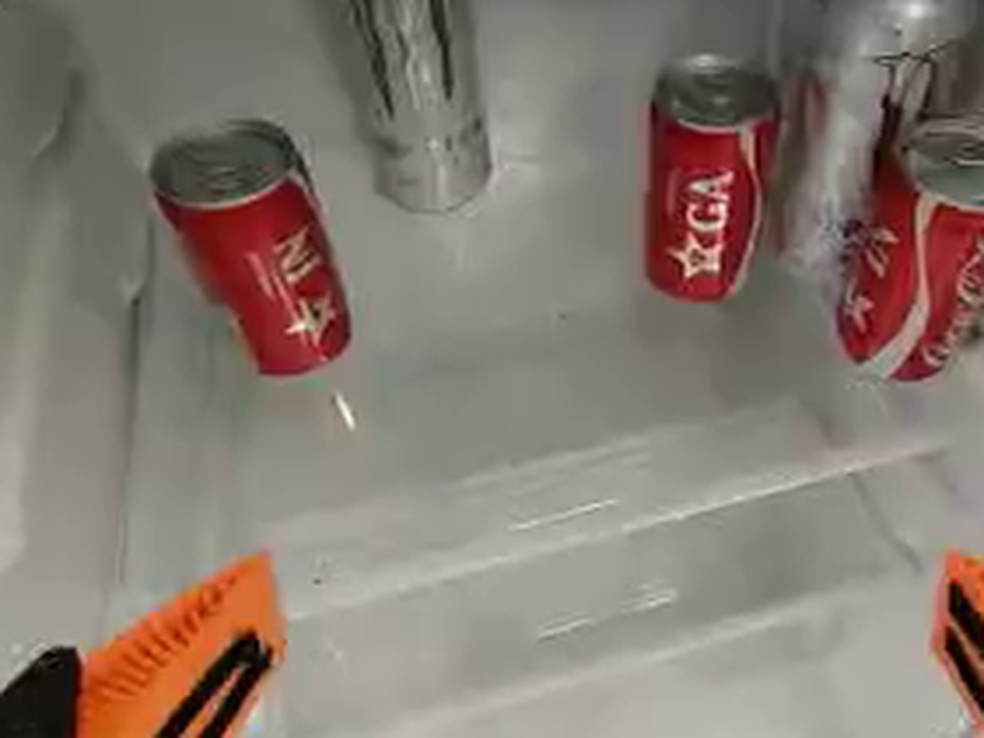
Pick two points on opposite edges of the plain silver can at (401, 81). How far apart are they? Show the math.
True size ≈ 6.0 cm
Edges: (353, 88), (478, 71)
Size in the image = √((478 − 353)² + (88 − 71)²) = 126 px
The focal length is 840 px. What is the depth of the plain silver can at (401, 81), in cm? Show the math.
Depth = focal length × true size ÷ size in the image = 840 × 6.0 ÷ 126 = 40.0 cm
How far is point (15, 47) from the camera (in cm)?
33.6
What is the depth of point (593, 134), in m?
0.51
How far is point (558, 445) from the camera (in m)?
0.55
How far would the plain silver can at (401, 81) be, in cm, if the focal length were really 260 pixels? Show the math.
Depth = focal length × true size ÷ size in the image = 260 × 6.0 ÷ 126 = 12.4 cm
